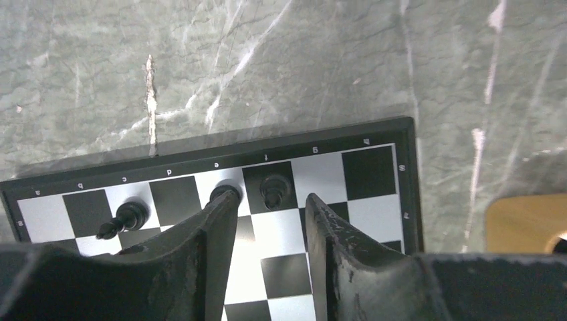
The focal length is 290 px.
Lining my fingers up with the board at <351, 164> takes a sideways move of 4.9 cm right.
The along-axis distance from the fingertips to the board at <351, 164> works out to 3.3 cm.
